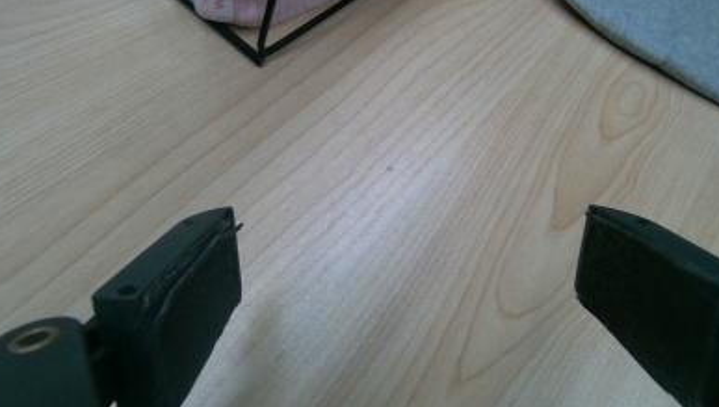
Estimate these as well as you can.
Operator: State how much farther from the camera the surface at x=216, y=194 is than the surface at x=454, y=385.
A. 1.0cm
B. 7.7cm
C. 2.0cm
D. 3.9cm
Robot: C. 2.0cm
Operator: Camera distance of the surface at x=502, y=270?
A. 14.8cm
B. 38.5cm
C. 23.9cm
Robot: A. 14.8cm
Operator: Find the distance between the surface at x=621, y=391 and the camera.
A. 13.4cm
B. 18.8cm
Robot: A. 13.4cm
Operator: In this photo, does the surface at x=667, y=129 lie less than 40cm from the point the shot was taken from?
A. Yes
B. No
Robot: A. Yes
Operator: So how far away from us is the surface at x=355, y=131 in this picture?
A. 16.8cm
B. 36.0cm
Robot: A. 16.8cm
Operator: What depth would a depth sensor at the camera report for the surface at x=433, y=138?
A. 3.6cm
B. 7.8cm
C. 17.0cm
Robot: C. 17.0cm
